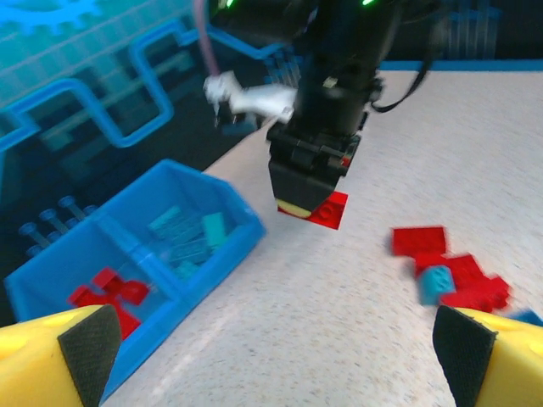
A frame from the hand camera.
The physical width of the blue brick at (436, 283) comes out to 37 mm.
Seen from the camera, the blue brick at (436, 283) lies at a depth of 349 mm.
